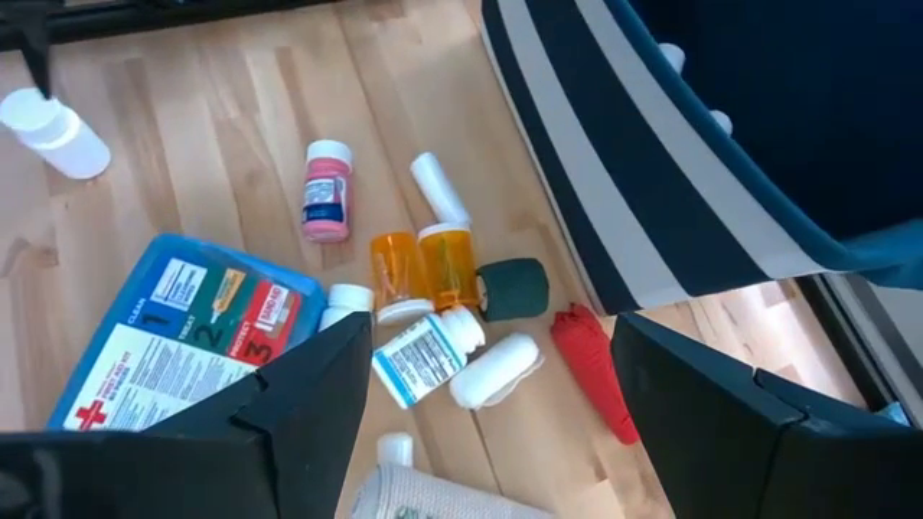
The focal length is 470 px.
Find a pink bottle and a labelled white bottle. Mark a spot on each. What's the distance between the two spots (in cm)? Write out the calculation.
Pink bottle: pixel (328, 189), depth ~ 38.4 cm
Labelled white bottle: pixel (426, 353), depth ~ 35.5 cm
Offset in the image plane ~ 15.3 cm
Depth offset = 38.4 - 35.5 = 2.9 cm
Total distance = sqrt(offset in the image plane**2 + depth offset**2) = sqrt(15.3**2 + 2.9**2) = 15.6 cm
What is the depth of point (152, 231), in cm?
38.4
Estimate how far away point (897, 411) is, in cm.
41.8
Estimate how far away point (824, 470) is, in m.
0.05
